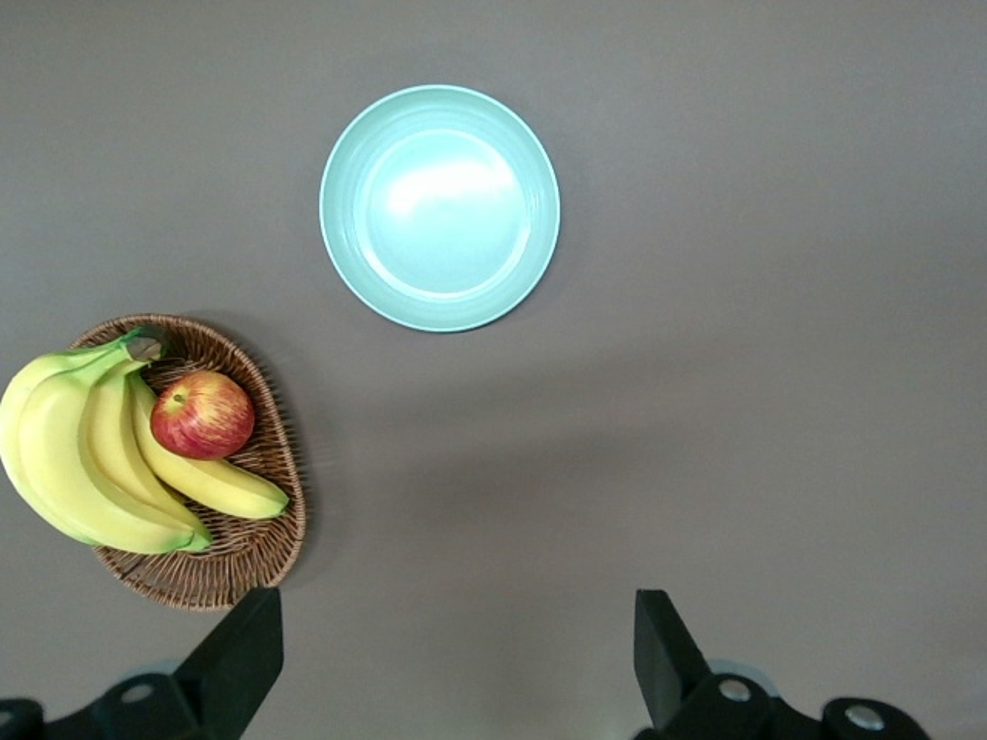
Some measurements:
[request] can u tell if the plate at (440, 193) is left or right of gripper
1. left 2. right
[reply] 1
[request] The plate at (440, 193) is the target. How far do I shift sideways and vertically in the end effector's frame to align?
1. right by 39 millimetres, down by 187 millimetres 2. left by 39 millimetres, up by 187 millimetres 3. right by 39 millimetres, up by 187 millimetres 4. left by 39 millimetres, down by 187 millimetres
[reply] 2
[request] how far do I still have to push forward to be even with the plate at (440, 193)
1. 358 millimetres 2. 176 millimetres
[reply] 1
